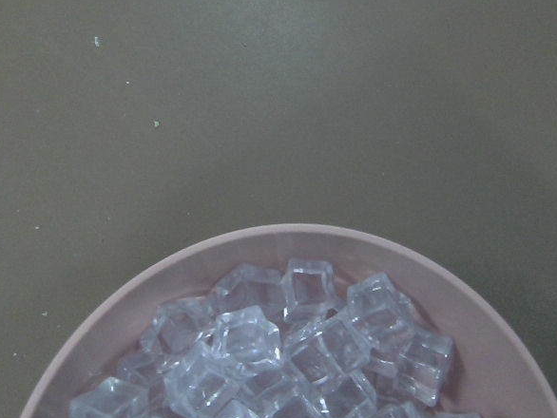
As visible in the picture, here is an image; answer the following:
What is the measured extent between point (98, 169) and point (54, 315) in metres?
0.088

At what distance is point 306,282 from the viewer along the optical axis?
19.4 cm

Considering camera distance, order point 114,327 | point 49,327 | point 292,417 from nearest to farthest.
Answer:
point 114,327 < point 292,417 < point 49,327

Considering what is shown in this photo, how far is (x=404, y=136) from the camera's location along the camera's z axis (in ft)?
0.963

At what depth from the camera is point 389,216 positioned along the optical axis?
27.9cm

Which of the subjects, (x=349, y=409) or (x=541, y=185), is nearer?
(x=349, y=409)

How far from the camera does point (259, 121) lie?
0.287m

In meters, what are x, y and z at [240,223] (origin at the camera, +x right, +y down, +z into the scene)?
(-0.023, 0.009, 0.269)

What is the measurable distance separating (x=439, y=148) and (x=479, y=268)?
81 millimetres

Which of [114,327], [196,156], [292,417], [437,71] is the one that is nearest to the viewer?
[114,327]

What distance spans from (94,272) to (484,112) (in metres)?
0.272

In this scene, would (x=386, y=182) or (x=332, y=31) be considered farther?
(x=332, y=31)

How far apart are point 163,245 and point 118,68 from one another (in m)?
0.121

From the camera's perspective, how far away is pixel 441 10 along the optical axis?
1.056ft

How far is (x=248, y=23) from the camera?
305 mm

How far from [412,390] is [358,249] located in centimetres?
7.3

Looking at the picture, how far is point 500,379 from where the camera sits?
0.596 ft

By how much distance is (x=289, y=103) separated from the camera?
292mm

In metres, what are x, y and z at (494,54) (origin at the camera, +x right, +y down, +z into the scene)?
(0.155, -0.110, 0.316)

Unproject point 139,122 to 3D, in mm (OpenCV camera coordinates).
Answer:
(-88, -55, 280)

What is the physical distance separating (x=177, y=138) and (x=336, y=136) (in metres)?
0.103

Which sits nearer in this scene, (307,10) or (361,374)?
(361,374)

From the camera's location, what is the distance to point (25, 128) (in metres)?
0.272
